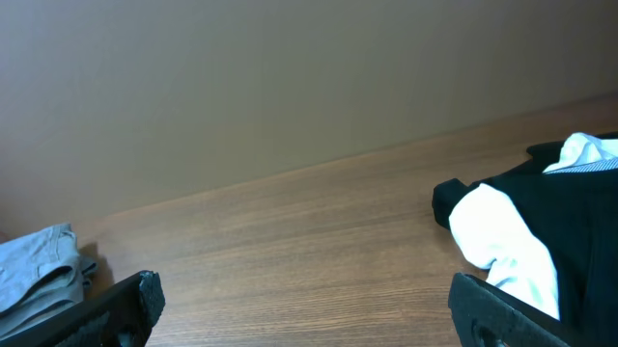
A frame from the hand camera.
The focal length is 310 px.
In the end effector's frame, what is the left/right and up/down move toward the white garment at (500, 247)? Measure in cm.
Move 17.6 cm right and 10.9 cm down.

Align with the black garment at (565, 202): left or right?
Right.

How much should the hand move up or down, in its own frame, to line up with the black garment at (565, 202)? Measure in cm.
Go 9.1 cm down.

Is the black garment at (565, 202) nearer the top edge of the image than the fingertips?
Yes.

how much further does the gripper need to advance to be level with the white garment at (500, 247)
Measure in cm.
About 15.9 cm along the axis.

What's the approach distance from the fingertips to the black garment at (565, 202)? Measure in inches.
8.2 in ahead.

